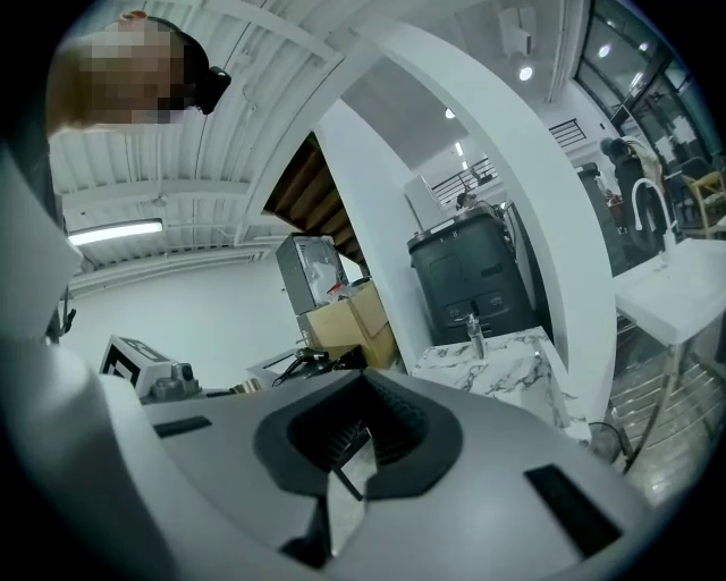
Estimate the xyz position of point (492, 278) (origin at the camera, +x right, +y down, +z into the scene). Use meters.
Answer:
(0.659, -0.039, 0.751)

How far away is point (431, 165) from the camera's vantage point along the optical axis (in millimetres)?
4689

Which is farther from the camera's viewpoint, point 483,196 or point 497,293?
point 483,196

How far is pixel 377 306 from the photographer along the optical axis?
106.4 cm

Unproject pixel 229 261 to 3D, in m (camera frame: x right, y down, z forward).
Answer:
(-2.646, -0.489, 2.876)

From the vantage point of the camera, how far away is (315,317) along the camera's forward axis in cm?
118.2

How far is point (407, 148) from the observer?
4.113 m

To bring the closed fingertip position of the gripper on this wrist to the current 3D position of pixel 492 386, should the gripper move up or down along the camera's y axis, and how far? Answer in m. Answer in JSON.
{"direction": "down", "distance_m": 0.290}

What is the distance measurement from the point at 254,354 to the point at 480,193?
23.178ft

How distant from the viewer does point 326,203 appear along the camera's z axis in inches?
87.11

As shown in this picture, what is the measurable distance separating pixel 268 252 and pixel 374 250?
2.874 meters

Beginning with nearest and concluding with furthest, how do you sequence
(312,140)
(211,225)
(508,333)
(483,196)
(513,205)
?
(508,333)
(513,205)
(312,140)
(211,225)
(483,196)

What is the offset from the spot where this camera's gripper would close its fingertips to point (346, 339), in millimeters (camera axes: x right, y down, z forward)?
(-100, 288, 950)

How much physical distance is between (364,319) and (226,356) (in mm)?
3013

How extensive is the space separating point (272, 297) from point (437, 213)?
329.0 cm

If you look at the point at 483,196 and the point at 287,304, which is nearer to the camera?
the point at 287,304

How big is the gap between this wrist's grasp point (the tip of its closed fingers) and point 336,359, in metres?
0.858

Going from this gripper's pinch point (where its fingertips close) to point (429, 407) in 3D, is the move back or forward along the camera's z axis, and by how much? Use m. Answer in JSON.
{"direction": "back", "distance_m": 0.048}

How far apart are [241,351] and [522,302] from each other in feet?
12.298

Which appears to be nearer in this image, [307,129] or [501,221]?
[501,221]

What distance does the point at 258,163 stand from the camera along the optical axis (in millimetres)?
1469

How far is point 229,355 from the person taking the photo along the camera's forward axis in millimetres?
2461

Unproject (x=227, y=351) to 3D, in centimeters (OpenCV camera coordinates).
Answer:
(-240.6, 115.2, 246.0)

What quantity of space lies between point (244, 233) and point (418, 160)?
518.3cm

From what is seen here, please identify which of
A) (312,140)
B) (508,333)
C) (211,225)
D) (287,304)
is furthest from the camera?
(287,304)

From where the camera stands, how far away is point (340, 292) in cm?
138.4

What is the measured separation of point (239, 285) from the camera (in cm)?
294.1
